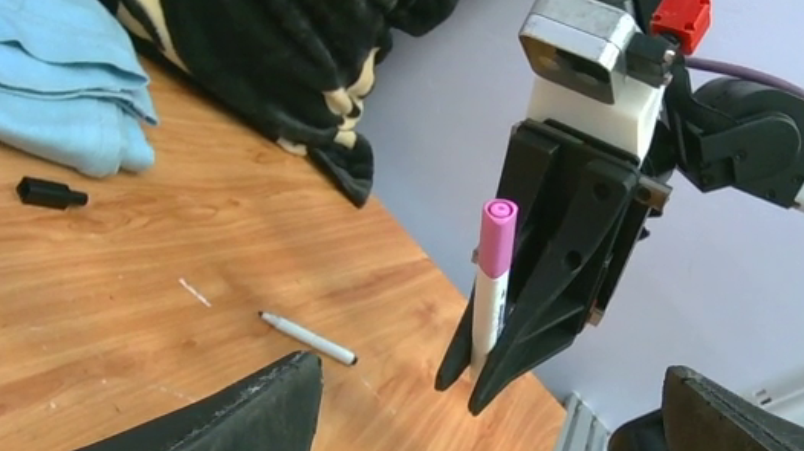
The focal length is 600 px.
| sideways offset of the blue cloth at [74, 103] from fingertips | 282 mm left |
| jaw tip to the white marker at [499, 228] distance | 75 mm |
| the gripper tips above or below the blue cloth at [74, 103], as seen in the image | below |
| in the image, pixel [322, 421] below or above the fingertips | below |
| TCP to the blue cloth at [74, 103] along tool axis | 261 mm |
